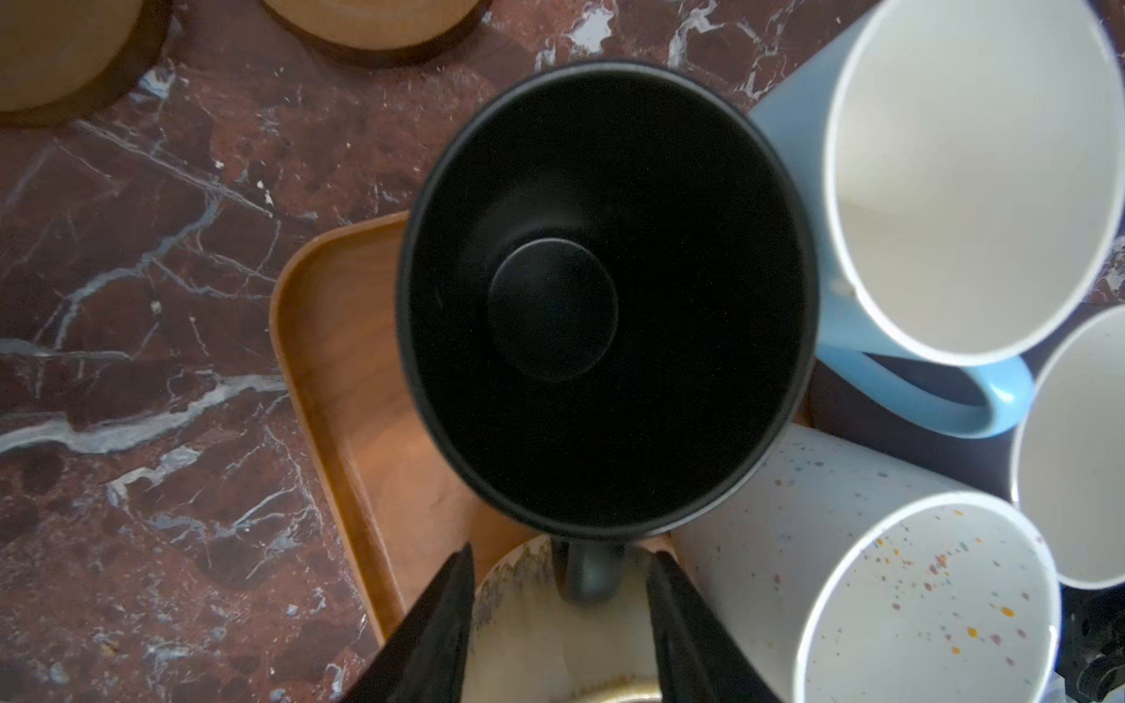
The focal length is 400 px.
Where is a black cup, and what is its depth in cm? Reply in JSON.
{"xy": [607, 269], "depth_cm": 15.9}
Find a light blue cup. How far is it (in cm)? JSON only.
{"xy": [947, 128], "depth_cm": 11.7}
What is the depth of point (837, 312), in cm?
9.2
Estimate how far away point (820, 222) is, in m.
0.084
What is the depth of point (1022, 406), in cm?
11.0
